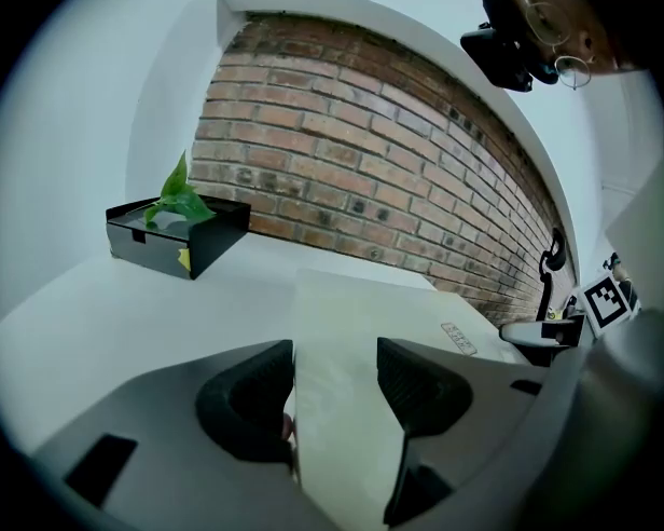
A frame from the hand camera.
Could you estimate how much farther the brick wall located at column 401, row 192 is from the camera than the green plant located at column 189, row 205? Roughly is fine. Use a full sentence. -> From the viewpoint, the brick wall located at column 401, row 192 is farther than the green plant located at column 189, row 205 by approximately 0.20 m.
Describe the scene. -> A gripper with two black ridged fingers is over a white surface, with a pale flat sheet or board between the fingers. Behind it are a black box with green leaves and a brick wall framed by white. Part of a person wearing glasses shows at the top right, and a black and white square marker is on the right.
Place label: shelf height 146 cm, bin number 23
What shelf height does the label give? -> The label gives a shelf height of 146 cm.
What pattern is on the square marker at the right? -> It has a blocky black and white pattern with a white border.
